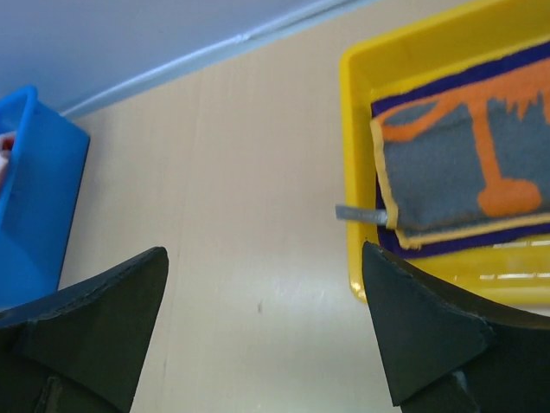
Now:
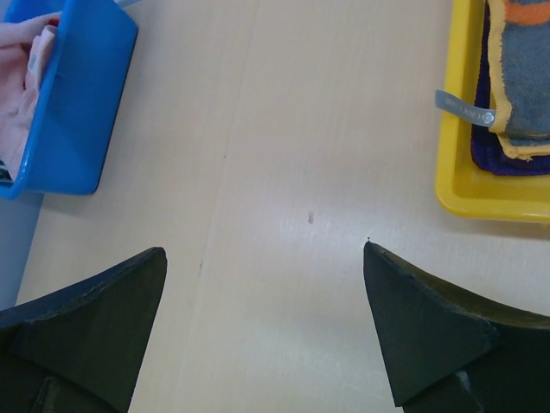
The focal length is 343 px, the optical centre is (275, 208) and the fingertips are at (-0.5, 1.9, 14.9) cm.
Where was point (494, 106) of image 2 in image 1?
[385, 207]
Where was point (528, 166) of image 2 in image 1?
[420, 253]
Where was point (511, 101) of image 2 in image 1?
[397, 203]
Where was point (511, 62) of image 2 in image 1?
[393, 170]
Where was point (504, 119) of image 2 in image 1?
[394, 217]
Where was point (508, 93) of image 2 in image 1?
[393, 195]
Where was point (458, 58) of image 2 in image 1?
[352, 173]
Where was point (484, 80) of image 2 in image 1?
[378, 185]
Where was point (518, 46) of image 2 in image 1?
[396, 158]
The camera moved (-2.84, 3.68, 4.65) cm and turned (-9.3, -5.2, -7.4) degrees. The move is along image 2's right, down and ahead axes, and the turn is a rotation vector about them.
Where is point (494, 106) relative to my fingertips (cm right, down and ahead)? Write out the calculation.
In image 1: (385, 207)
Lens distortion: small
Without the rotation = (385, 207) rotated by (9.3, 5.2, 7.4) degrees = (425, 167)
Shift in x = 425 - 494 = -69 px
Pixels from centre = 425 - 275 = 150 px
Depth = (focal length × move right - pixels from centre × move ahead) / shift = (343 × (-2.84) - 150 × 4.65) / (-69) = (-974.12 - 697.5) / (-69) = -1671.62 / (-69) = 24.2 cm
Right of the camera ≈ 15.6 cm
Down from the camera ≈ -7.3 cm
From the fingertips = (right, down, depth) - fingertips = (15.6, -7.3, 24.2) - (-0.5, 1.9, 14.9) = (16.1, -9.2, 9.3) cm
Would the fingertips close on that exact spot? no
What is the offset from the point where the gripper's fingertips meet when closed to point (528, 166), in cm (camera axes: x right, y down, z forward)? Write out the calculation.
In image 1: (420, 253)
Lens distortion: small
Without the rotation = (420, 253) rotated by (9.3, 5.2, 7.4) degrees = (452, 219)
Shift in x = 452 - 528 = -76 px
Pixels from centre = 452 - 275 = 177 px
Depth = (focal length × move right - pixels from centre × move ahead) / shift = (343 × (-2.84) - 177 × 4.65) / (-76) = (-974.12 - 823.05) / (-76) = -1797.17 / (-76) = 23.6 cm
Right of the camera ≈ 17.6 cm
Down from the camera ≈ -2.9 cm
From the fingertips = (right, down, depth) - fingertips = (17.6, -2.9, 23.6) - (-0.5, 1.9, 14.9) = (18.1, -4.8, 8.7) cm
Would the fingertips close on that exact spot? no
